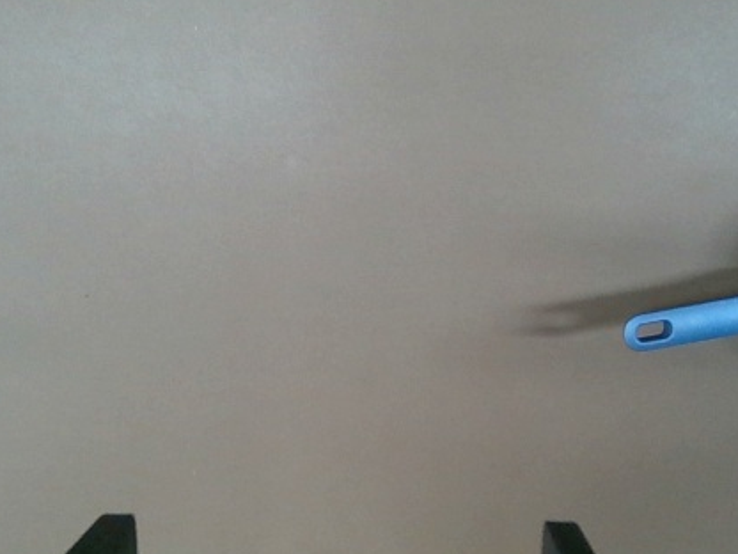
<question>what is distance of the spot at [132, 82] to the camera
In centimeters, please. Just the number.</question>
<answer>59.8</answer>
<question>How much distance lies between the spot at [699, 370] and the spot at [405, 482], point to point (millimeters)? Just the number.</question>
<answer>294</answer>
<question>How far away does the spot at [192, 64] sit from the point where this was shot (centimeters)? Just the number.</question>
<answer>59.3</answer>
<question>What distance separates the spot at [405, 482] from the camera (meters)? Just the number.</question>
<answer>0.656</answer>
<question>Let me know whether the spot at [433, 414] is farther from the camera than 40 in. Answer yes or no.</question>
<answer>no</answer>
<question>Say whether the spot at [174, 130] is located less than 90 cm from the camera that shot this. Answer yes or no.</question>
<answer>yes</answer>
